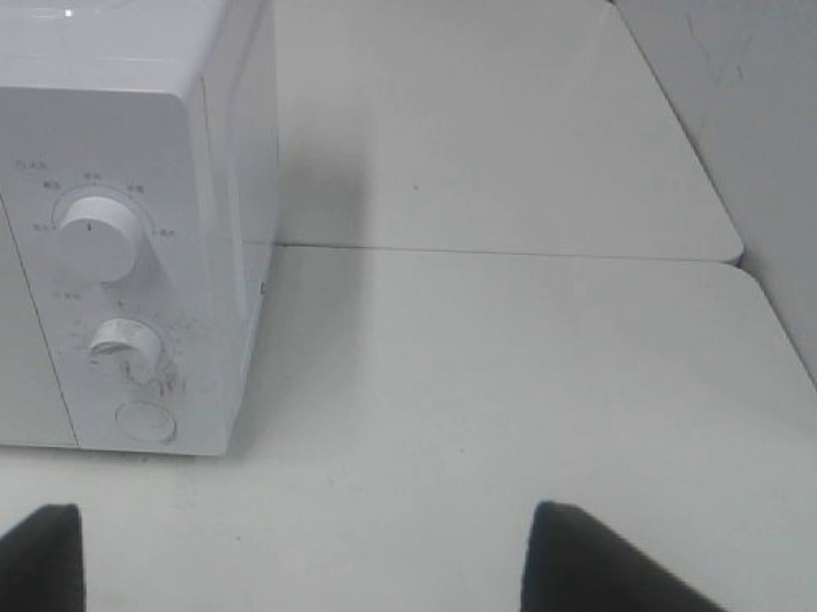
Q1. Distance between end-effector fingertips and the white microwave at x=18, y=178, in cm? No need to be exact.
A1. Around 30 cm, I'd say.

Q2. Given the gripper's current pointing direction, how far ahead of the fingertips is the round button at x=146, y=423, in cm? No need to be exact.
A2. Close to 33 cm.

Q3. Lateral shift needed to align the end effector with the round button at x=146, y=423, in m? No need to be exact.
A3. Roughly 0.09 m left.

